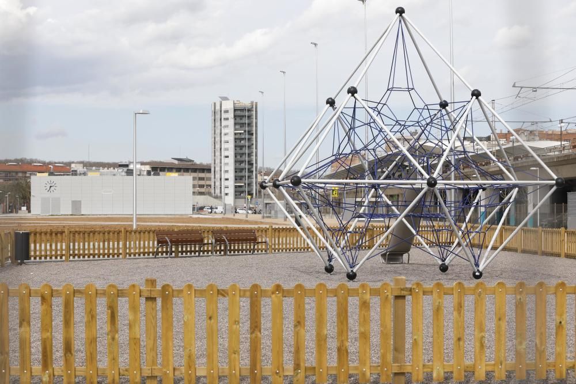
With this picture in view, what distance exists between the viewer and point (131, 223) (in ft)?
168

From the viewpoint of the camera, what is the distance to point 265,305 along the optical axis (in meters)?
10.1

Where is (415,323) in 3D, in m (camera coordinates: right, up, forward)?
(1.14, -1.17, 5.55)

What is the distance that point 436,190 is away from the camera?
12266mm

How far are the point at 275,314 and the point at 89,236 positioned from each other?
15.9 m

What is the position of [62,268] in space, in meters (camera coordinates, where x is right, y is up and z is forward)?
(-6.22, -2.11, 17.12)

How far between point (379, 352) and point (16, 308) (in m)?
3.83

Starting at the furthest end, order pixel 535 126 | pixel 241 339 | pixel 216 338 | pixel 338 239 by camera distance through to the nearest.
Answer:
pixel 338 239
pixel 241 339
pixel 216 338
pixel 535 126

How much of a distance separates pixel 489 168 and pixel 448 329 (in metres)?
12.3

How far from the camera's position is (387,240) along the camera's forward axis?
80.8 ft

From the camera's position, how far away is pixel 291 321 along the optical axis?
8820mm

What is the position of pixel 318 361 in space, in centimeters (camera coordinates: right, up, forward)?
(27, -150, 549)

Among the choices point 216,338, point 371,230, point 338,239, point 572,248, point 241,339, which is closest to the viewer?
point 216,338

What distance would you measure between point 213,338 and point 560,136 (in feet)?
12.8

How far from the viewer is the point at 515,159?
647 inches

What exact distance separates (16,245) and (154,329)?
11141 mm

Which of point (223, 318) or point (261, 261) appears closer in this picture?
point (223, 318)

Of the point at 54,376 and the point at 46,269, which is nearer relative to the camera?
the point at 54,376

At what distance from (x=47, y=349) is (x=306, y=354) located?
107 inches

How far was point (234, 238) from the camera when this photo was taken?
859 inches

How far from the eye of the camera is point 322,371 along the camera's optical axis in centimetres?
549

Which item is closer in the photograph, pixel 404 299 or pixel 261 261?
pixel 404 299

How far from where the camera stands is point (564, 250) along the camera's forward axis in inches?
789
